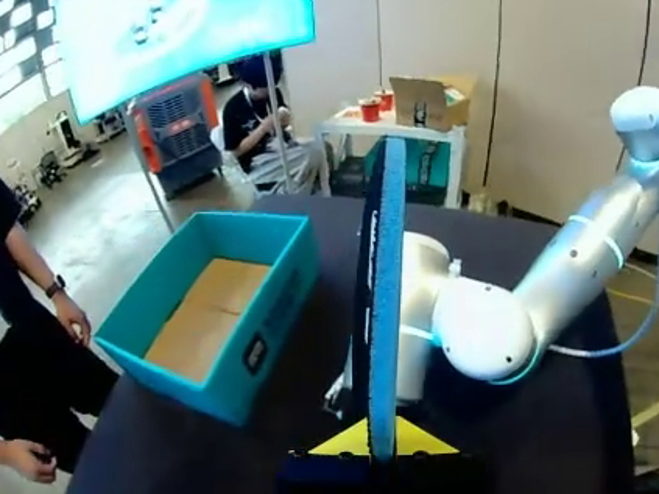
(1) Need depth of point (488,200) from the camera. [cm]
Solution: 204.0 centimetres
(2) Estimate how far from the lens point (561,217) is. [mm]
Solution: 1759 millimetres
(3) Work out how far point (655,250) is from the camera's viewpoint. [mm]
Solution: 1428 millimetres
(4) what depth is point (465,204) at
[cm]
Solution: 207.4 centimetres
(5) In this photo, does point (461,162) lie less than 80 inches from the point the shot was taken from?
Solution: Yes
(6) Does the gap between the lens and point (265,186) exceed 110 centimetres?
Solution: Yes
